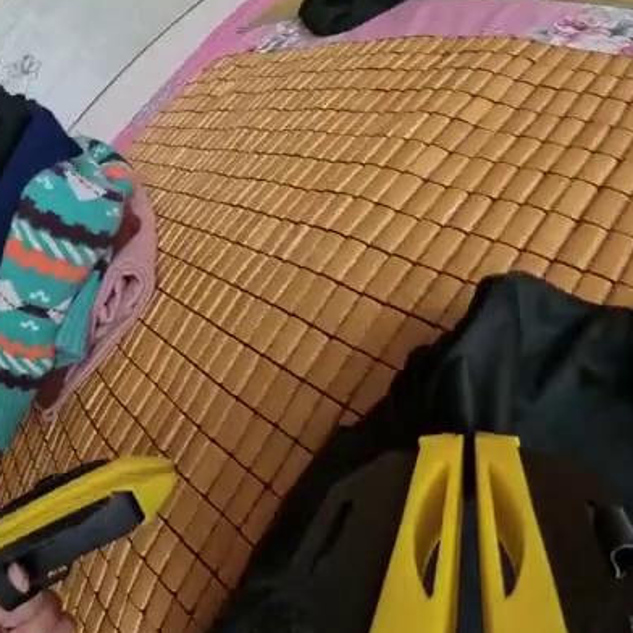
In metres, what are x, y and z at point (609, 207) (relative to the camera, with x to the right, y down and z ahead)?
(0.214, -0.096, 0.299)

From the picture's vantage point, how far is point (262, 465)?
35.1 centimetres

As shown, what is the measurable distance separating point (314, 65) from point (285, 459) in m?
0.616

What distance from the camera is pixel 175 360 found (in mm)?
482

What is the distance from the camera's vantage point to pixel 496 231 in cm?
34.1

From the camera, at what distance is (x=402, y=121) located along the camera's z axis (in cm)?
47.9

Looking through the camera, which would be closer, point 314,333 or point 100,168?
point 314,333

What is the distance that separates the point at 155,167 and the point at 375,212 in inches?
21.74

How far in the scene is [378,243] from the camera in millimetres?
400

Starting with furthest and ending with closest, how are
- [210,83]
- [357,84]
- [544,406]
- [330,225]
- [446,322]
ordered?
1. [210,83]
2. [357,84]
3. [330,225]
4. [446,322]
5. [544,406]

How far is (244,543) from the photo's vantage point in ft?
1.072

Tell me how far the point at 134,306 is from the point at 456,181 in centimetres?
39.0

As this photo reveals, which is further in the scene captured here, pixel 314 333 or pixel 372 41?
pixel 372 41

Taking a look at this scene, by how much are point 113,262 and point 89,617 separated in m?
0.386

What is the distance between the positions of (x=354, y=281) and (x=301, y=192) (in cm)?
16.4

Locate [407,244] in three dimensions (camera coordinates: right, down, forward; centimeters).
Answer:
(7.4, -6.2, 38.2)

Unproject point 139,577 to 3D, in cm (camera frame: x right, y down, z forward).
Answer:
(-17.8, 22.0, 36.9)

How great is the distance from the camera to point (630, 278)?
0.261 metres

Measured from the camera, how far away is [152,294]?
57.3 centimetres

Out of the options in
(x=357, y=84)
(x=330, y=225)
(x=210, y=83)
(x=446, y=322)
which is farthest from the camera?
(x=210, y=83)

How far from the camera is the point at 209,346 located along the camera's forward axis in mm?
455

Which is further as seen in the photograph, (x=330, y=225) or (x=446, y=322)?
(x=330, y=225)
